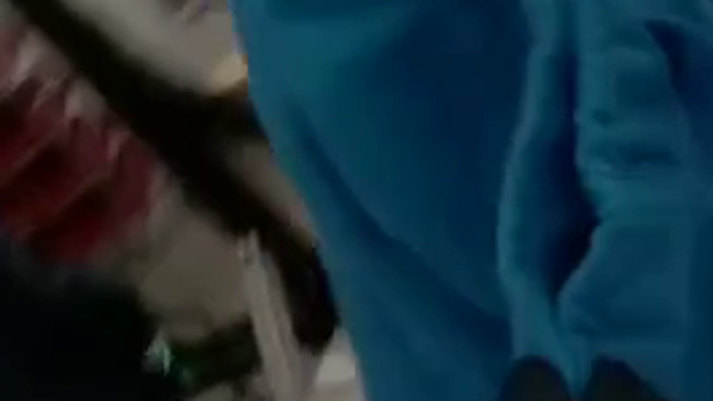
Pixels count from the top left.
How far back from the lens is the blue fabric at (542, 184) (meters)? That's 0.128 m.
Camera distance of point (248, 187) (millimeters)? 654 mm.
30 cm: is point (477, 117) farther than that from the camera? no
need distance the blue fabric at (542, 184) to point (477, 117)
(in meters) I'd say 0.026 m.
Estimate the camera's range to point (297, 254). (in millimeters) 679 mm from the camera.
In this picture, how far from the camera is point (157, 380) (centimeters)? Depth: 85.2 cm.
